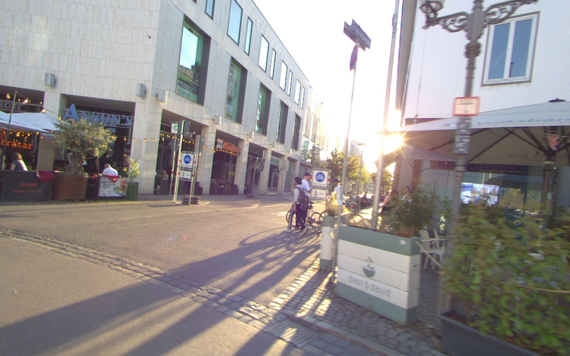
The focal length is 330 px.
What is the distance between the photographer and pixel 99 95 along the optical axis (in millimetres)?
16041

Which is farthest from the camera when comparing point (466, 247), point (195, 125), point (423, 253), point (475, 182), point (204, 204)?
point (475, 182)

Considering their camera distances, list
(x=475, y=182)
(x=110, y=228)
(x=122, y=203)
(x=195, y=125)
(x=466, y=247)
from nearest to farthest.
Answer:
(x=466, y=247), (x=110, y=228), (x=122, y=203), (x=195, y=125), (x=475, y=182)

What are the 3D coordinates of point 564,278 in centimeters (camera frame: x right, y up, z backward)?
(233, -80, -265)

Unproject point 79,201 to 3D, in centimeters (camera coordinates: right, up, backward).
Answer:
(-692, -78, -1124)

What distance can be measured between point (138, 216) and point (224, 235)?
3.06 meters

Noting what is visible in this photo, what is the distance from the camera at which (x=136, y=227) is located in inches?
315

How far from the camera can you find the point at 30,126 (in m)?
11.3

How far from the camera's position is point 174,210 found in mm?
12050

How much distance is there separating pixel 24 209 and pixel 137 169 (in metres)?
4.94

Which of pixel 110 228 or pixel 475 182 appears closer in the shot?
pixel 110 228

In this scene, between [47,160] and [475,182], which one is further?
[475,182]

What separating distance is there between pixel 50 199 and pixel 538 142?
13.1 m

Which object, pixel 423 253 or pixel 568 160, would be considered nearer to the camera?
pixel 423 253

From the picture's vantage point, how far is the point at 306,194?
34.4 feet

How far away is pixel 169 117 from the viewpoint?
19.3 m

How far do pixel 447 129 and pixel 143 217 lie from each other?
820cm

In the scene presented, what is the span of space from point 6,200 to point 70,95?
8.34 metres

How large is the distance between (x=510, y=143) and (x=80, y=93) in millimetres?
17523

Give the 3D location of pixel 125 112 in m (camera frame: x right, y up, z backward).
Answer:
(-9.31, 3.64, -19.59)

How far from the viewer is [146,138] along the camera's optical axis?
15777 mm

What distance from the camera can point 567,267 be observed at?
2.74m

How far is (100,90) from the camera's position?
16043 millimetres
